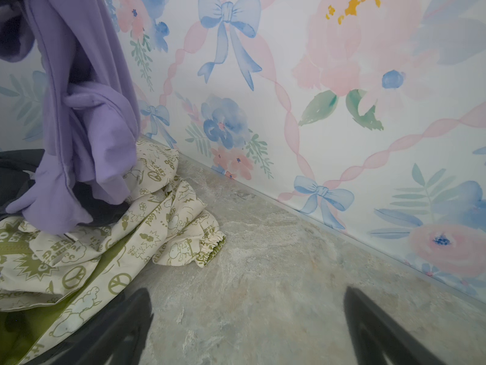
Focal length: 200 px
Is 20 inches more than the distance from the fingertips to the hanging cloth at (85,126)?
Yes.

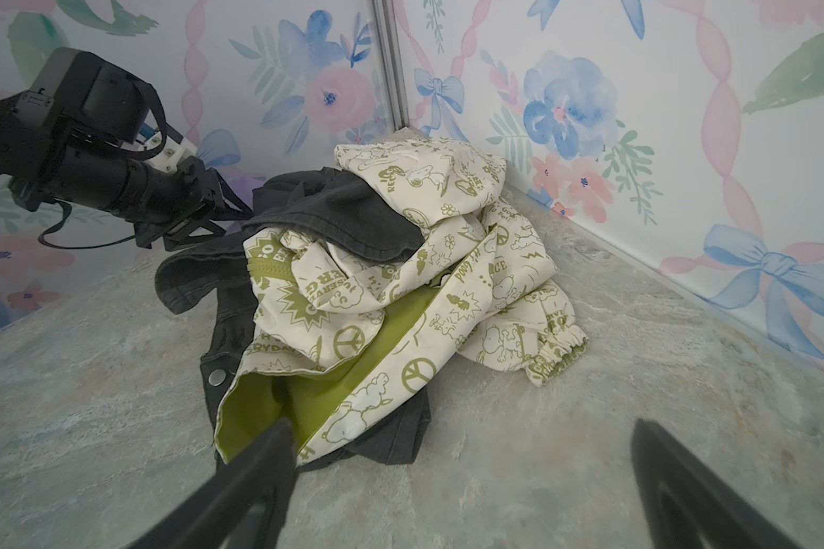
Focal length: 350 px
Is 5.8 inches more than the distance from the fingertips to the cream cloth at (425,178)?
No.

